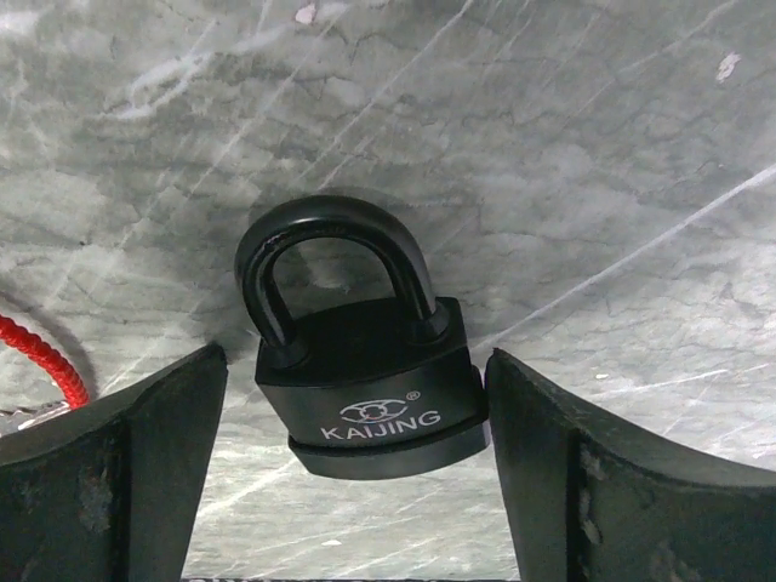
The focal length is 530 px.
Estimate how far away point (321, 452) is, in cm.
14.0
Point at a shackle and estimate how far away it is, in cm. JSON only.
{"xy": [324, 215], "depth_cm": 10.3}
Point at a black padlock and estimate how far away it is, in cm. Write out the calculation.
Position in the image: (366, 375)
Edges: (258, 364), (460, 308)
Apparent span = √((460 - 258)² + (364 - 308)²) = 210 px
Actual span ≈ 5.3 cm
Depth = focal length × actual span / apparent span = 530 × 5.3 / 210 = 13.4 cm
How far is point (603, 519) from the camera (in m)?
0.07
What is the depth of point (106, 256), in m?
0.12
